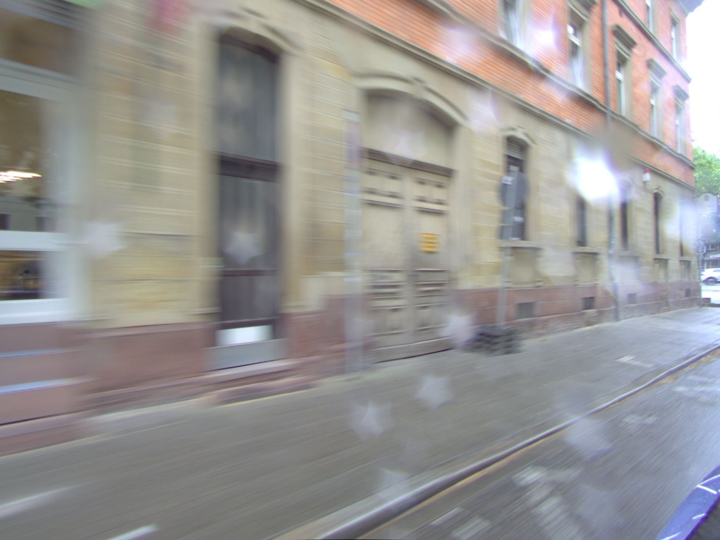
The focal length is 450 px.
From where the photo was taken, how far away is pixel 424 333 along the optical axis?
710 cm

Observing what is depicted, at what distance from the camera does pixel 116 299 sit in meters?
4.01

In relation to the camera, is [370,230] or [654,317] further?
[654,317]

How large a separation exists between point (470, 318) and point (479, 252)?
116 cm

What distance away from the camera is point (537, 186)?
9.33 m

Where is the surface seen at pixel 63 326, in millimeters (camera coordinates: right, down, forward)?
(-2693, 495, 4017)

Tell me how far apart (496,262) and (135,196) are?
6128 millimetres

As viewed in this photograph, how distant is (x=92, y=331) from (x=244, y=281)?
5.33ft

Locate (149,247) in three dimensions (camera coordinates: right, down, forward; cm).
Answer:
(-199, -21, 418)

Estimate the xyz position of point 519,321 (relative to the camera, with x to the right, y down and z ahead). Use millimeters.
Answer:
(2997, 933, 8481)

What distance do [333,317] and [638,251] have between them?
11.1m

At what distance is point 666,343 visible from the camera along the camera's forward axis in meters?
8.78

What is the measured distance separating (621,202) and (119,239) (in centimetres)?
1402

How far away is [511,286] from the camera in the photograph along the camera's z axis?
8451mm

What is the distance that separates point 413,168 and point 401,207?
2.23 feet

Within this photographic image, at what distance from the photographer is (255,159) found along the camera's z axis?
5.13 meters

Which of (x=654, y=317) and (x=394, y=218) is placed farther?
(x=654, y=317)

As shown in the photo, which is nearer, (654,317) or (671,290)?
(654,317)

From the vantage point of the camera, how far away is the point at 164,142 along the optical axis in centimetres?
431

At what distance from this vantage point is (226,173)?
4947 millimetres

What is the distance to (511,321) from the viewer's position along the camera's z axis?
8264 mm

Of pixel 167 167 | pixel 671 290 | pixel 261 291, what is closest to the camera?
pixel 167 167

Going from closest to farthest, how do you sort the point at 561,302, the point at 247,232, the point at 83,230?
the point at 83,230 < the point at 247,232 < the point at 561,302
